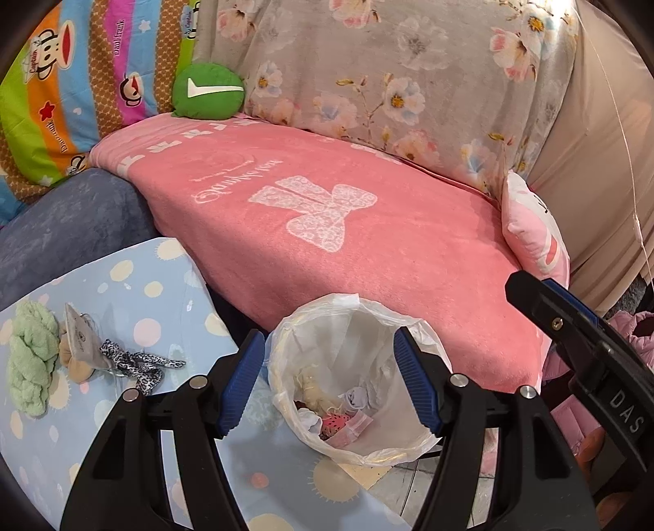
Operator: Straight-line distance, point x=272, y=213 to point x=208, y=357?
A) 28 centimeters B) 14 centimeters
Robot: A
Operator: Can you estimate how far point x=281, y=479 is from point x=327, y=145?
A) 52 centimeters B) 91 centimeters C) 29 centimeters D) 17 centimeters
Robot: B
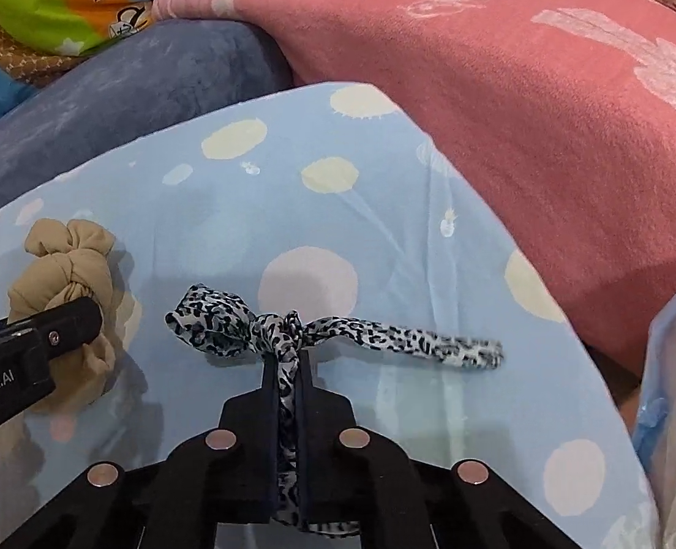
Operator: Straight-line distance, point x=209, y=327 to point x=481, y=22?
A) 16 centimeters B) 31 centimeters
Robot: B
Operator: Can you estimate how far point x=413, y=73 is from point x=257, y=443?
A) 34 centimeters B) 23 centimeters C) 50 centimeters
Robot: A
